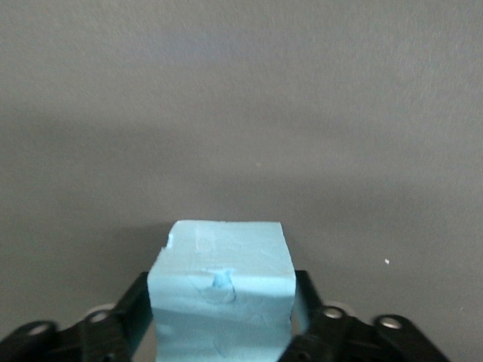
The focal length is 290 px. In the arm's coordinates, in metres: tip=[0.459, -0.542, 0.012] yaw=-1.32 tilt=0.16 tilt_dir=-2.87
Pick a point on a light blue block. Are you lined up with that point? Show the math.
Light blue block: pixel (222, 290)
Going straight down, the gripper lands at: (225, 294)
Gap right in the image ~ 0.002 m
Gap up in the image ~ 0.026 m
Image right, in the arm's axes = (cos(yaw), sin(yaw)) = (cos(-1.32), sin(-1.32)) = (0.248, -0.969)
Image up, in the arm's axes = (-sin(yaw), cos(yaw)) = (0.969, 0.248)
Move = gap right * image right + gap up * image up = 0.002 * (0.248, -0.969) + 0.026 * (0.969, 0.248) = (0.026, 0.005) m
New position = tip + move = (0.459, -0.542) + (0.026, 0.005) = (0.485, -0.537) m
Distance to move = sqrt(0.026**2 + 0.005**2) = 0.026 m
Lined up (within 0.02 m)? 0.026 >= 0.02, so no
